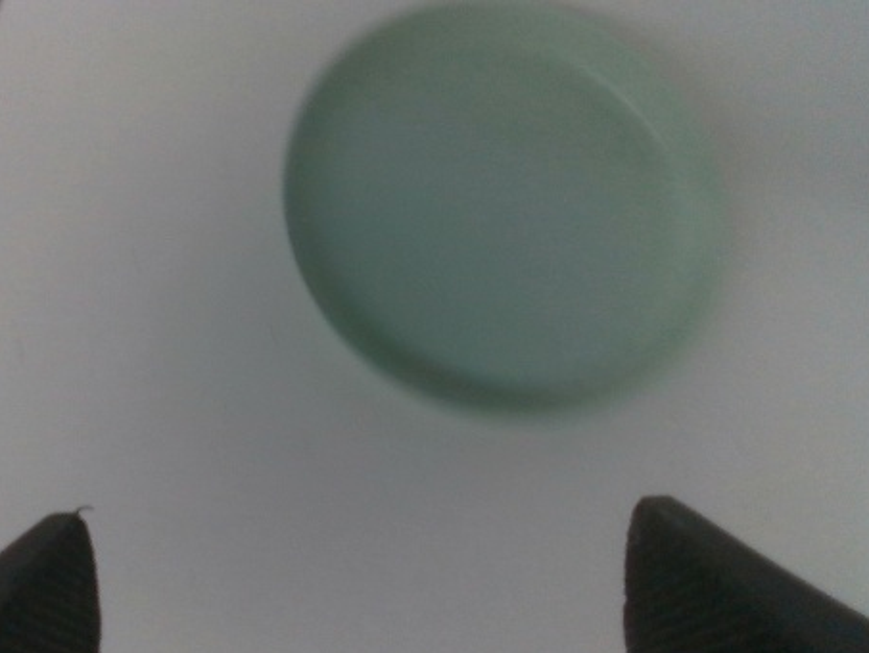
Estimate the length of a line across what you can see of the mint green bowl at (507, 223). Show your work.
Real size ≈ 19.7 cm
Edges: (286, 207), (722, 207)
Size in pixels = 722 - 286 = 436 px
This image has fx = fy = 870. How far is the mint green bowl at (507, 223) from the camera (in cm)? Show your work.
Depth = focal length * real size / size in pixels = 870 * 19.7 / 436 = 39.3 cm
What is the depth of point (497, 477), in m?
0.354
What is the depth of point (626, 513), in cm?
35.3
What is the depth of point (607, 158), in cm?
39.4
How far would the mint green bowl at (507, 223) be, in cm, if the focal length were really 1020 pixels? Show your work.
Depth = focal length * real size / size in pixels = 1020 * 19.7 / 436 = 46.1 cm
